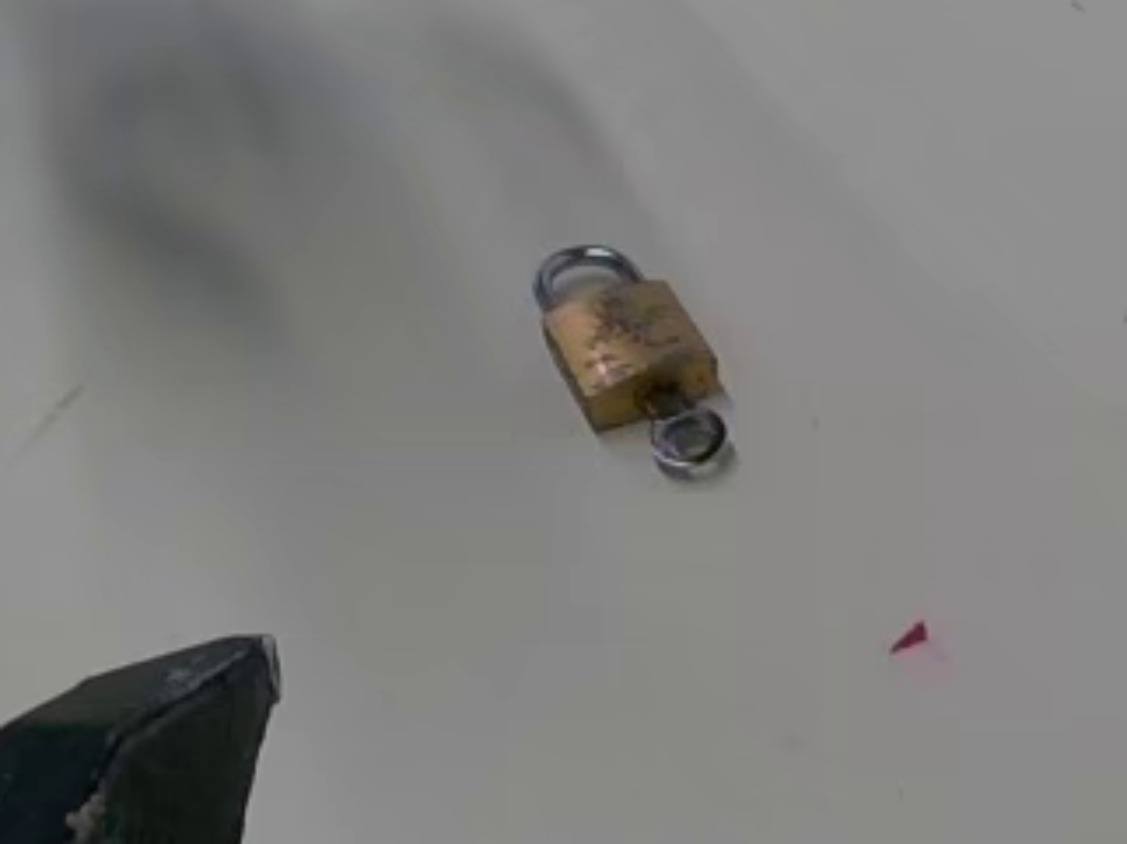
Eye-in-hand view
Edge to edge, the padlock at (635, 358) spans 2.3 cm.
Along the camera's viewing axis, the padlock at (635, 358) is 23.0 cm out.
